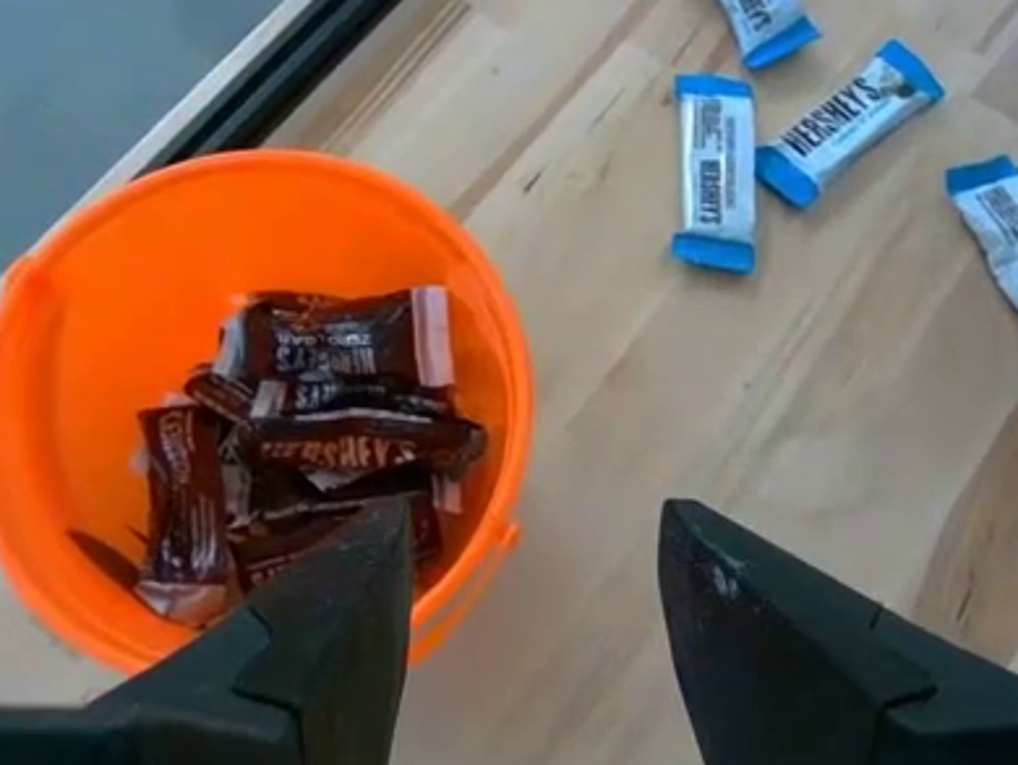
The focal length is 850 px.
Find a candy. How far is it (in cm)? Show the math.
Position in the image: (894, 90)
Opposite edges: (825, 100), (866, 150)
Span in the image = √((866 − 825)² + (150 − 100)²) = 65 px
True span ≈ 2.9 cm
Depth = focal length × true span ÷ span in the image = 850 × 2.9 ÷ 65 = 37.9 cm
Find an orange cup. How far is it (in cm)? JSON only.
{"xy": [257, 220], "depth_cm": 25.9}
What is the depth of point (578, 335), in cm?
34.6
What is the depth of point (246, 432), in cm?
24.0
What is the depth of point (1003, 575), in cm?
31.2
